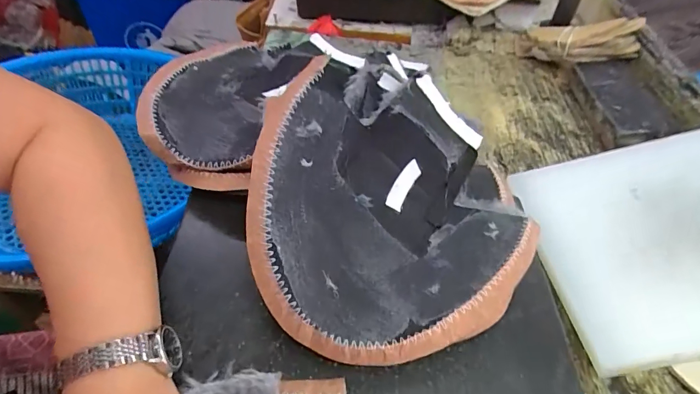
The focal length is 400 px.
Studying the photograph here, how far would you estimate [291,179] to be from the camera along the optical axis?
0.960ft

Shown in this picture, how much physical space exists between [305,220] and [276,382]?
0.346 ft

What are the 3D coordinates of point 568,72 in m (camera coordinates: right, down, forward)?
(0.319, -0.181, 0.588)

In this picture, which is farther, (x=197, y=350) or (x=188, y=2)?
(x=188, y=2)

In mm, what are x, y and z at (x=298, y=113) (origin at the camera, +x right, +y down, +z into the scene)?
(-40, -64, 311)

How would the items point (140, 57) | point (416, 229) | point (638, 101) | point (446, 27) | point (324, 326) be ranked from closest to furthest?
point (324, 326)
point (416, 229)
point (638, 101)
point (446, 27)
point (140, 57)

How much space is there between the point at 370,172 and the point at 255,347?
0.498ft

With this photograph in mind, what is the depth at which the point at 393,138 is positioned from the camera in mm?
329

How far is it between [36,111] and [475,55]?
0.567 m

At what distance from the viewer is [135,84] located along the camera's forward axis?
92.5cm

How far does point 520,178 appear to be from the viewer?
417 mm

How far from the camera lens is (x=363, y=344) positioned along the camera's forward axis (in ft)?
0.860

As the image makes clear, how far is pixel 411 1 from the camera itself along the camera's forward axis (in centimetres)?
70.4

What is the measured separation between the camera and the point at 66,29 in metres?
1.827

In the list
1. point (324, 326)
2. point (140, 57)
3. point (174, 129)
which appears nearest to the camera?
point (324, 326)

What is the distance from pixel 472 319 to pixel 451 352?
3.1 centimetres

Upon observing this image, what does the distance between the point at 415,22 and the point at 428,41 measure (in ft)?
0.228

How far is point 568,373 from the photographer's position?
11.23 inches

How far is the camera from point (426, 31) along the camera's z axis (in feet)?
2.230

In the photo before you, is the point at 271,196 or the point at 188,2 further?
the point at 188,2

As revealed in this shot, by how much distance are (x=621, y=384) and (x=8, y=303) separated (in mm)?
874

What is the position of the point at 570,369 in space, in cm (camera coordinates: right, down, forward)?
(15.8, 12.3, 28.8)

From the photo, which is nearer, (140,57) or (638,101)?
(638,101)
